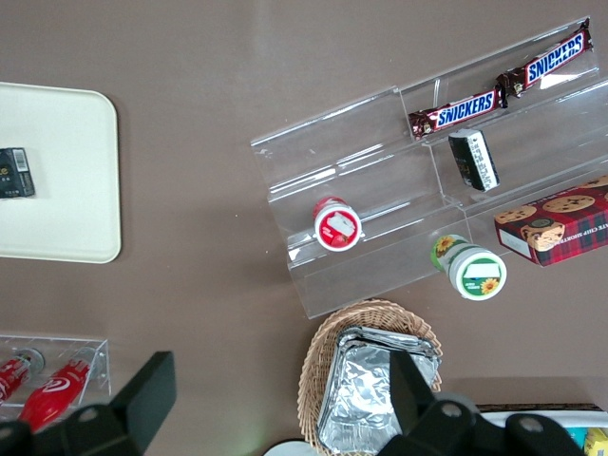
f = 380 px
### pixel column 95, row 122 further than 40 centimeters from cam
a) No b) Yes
b

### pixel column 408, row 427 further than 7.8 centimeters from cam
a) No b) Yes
b

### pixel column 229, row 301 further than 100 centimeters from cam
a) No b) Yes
a

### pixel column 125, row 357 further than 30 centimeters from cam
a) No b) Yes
b

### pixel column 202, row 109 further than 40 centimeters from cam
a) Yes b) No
a

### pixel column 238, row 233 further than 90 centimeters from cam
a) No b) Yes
a

